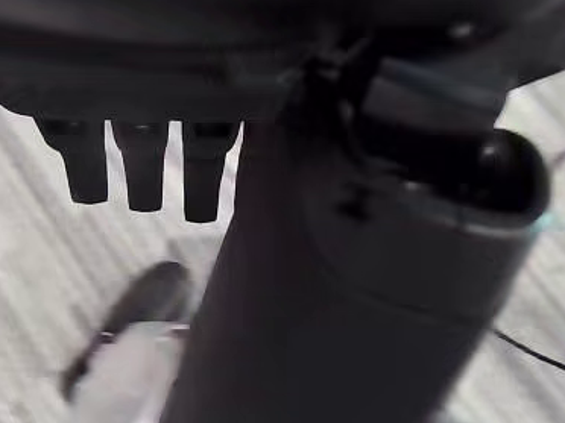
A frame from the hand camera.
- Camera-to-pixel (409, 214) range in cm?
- approx. 7.0 centimeters
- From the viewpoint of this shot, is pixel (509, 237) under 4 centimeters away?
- no
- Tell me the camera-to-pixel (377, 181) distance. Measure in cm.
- approx. 6.8 centimeters
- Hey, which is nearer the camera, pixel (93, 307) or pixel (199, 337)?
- pixel (199, 337)
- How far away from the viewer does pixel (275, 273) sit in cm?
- approx. 8.1 centimeters
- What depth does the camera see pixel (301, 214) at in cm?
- approx. 7.5 centimeters
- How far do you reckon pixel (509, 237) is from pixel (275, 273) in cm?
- approx. 3.5 centimeters
